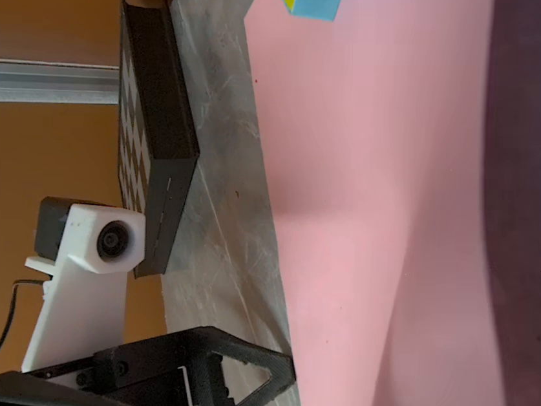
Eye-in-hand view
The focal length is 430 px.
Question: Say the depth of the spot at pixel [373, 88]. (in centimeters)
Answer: 15.5

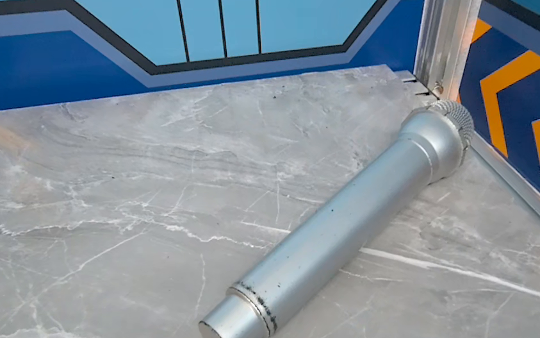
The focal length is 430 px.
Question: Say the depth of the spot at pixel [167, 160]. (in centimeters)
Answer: 35.2

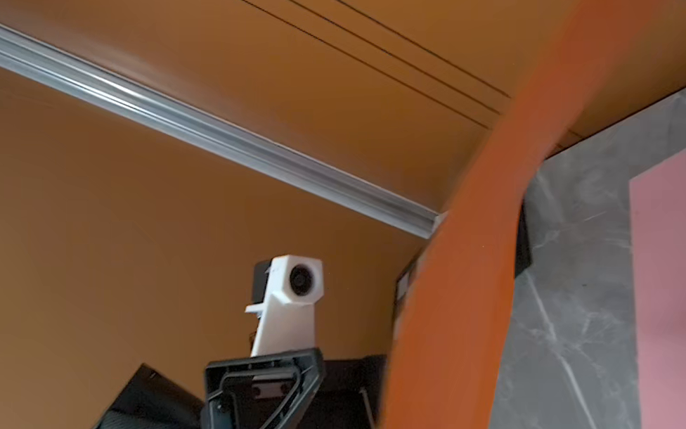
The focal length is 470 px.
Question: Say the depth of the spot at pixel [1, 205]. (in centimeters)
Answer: 77.1

